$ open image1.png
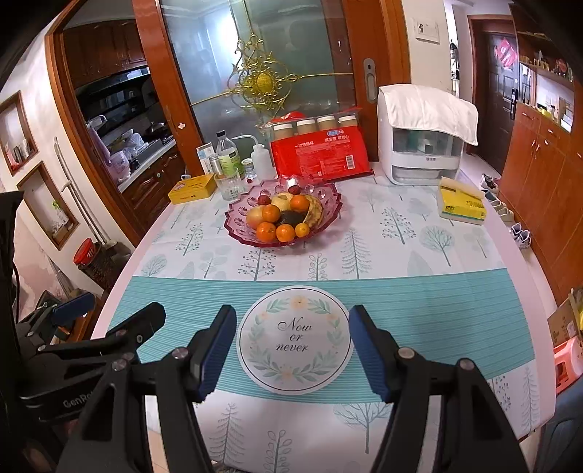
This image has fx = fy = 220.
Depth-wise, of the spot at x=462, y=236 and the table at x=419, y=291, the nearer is the table at x=419, y=291.
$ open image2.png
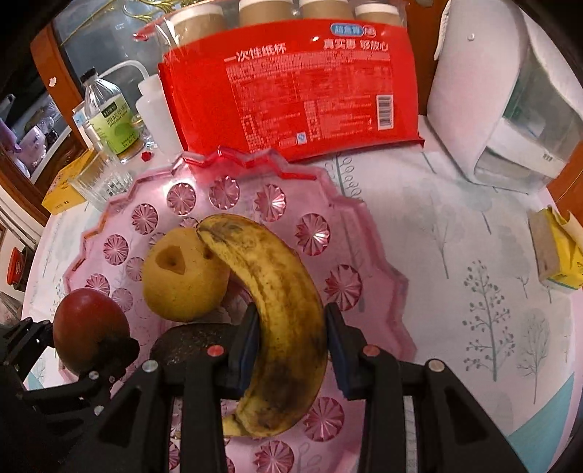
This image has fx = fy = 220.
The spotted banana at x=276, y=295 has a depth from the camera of 100mm.
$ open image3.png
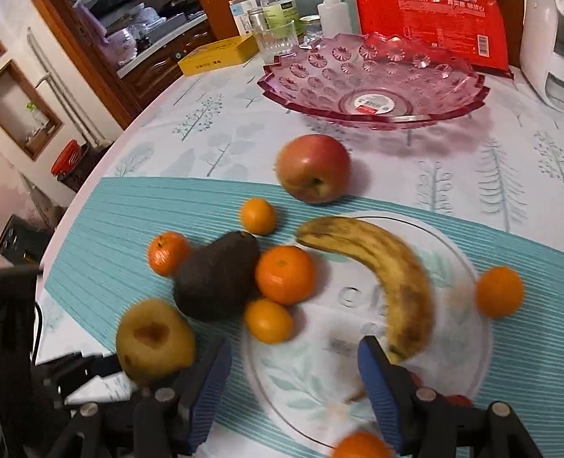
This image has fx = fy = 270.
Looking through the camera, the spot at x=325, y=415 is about 159mm away.
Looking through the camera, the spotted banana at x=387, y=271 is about 179mm away.
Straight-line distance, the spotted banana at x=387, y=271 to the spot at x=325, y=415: 114mm.
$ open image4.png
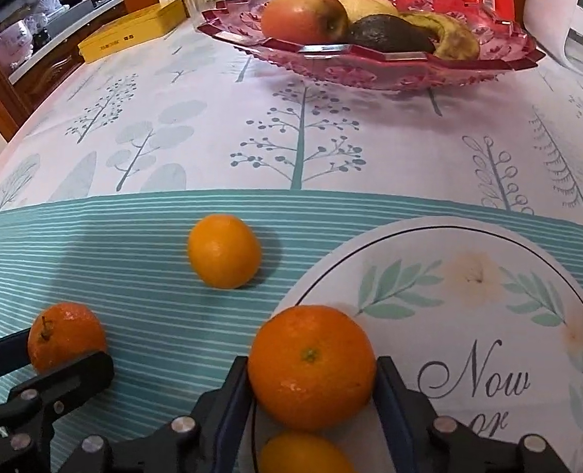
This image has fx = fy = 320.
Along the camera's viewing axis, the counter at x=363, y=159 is 186mm out.
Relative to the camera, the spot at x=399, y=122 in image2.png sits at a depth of 207mm.
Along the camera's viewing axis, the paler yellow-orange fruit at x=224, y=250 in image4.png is 128mm out.
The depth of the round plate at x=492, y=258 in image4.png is 141mm.
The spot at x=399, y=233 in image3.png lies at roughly 222mm from the camera.
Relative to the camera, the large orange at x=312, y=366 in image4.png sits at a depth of 92mm.
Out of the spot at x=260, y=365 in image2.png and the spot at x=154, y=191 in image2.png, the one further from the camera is the spot at x=154, y=191 in image2.png.
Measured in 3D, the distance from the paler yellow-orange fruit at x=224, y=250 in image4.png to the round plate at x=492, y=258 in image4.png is 133mm.
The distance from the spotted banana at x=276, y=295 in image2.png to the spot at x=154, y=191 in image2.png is 161mm.
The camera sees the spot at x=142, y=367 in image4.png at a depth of 130mm.
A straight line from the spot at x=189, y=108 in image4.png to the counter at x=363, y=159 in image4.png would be 158mm long.
